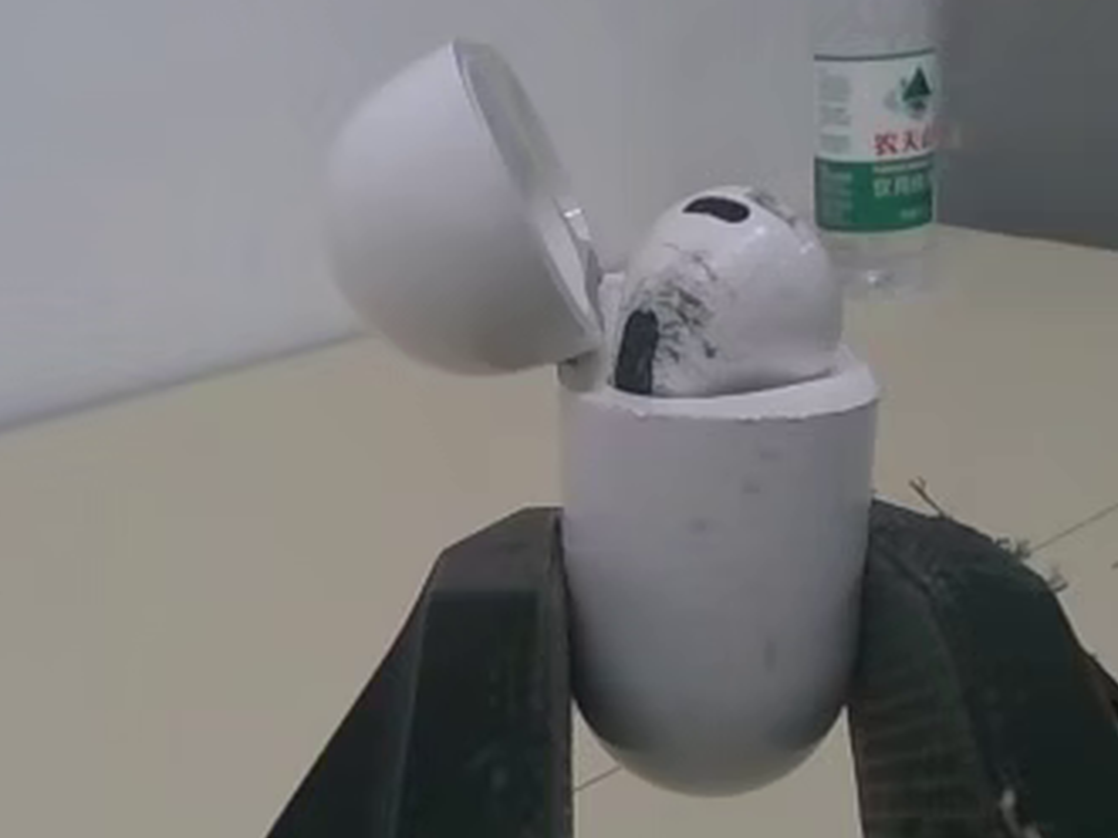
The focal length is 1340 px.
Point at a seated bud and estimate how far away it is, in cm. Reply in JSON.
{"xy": [721, 292], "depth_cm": 8.0}
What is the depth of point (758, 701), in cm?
8.3
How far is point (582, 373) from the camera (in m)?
0.083
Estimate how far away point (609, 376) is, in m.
0.081
